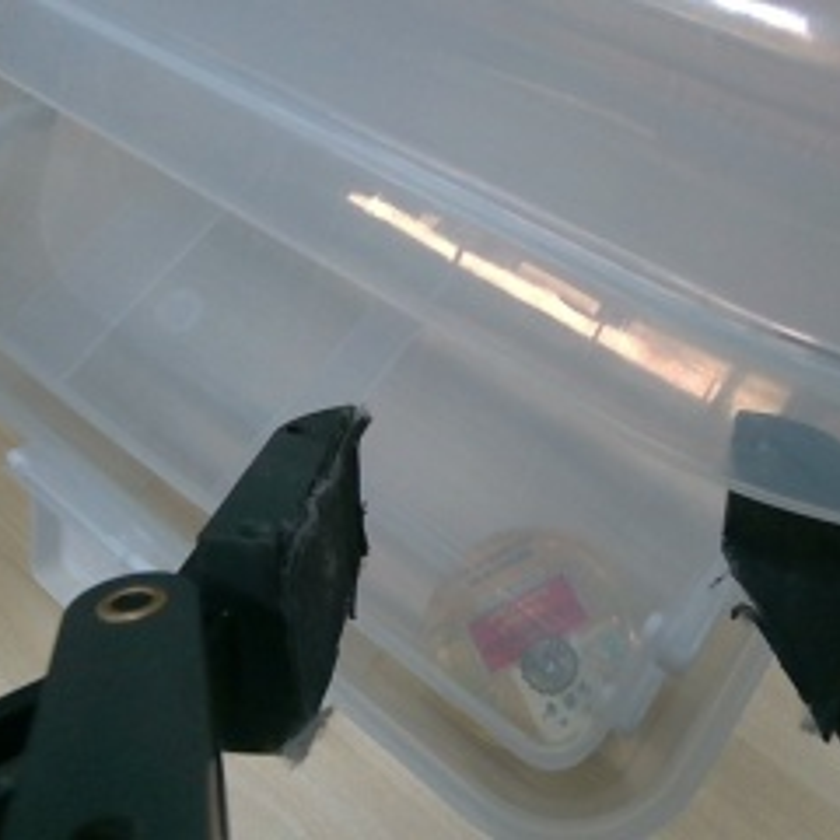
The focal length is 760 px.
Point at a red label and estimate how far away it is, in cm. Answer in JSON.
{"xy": [544, 614], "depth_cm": 26.6}
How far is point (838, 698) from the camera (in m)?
0.075
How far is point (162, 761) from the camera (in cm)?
5.2
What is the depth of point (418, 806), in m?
0.250
